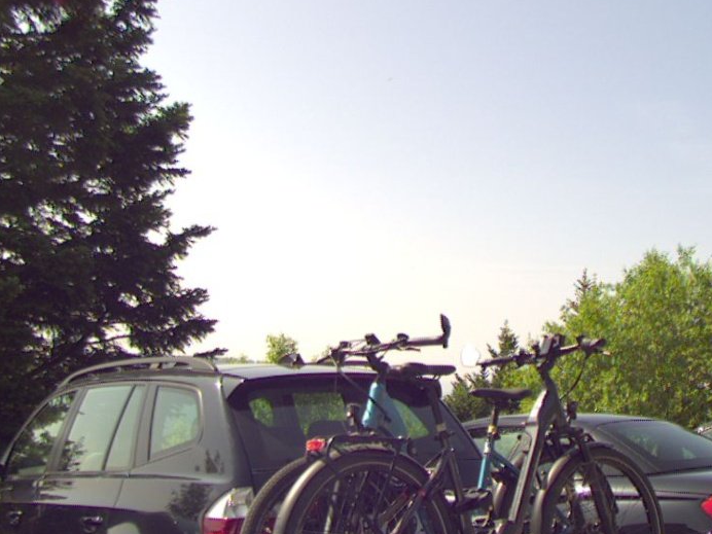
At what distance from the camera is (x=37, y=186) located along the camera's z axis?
11.2 metres

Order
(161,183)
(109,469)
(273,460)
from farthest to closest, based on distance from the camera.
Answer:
(161,183)
(109,469)
(273,460)

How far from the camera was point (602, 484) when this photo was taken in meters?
3.98

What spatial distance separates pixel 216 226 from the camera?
12.5 meters

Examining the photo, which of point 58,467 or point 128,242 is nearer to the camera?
point 58,467

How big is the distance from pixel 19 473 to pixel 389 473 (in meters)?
2.94

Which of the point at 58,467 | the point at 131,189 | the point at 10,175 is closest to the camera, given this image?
the point at 58,467

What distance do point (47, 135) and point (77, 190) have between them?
2502 mm

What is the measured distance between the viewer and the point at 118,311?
12.7m

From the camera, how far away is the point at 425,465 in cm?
372

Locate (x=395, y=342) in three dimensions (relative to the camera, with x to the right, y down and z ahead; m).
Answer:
(0.14, 0.26, 3.64)

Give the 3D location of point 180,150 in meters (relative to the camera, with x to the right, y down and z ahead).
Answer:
(-2.34, -1.46, 13.67)

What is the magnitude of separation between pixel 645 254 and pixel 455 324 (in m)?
27.9

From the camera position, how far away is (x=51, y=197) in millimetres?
12046

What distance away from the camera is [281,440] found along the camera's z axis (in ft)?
12.9

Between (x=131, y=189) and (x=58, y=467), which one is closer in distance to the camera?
(x=58, y=467)

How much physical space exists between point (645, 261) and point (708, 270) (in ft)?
8.98

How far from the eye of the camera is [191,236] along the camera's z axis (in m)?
12.4

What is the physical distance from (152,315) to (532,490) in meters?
8.81

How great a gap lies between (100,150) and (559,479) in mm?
9246

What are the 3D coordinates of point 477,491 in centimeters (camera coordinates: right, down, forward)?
(53, 94, 440)

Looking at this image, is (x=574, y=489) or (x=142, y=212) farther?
(x=142, y=212)

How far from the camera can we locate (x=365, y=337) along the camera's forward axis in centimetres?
384
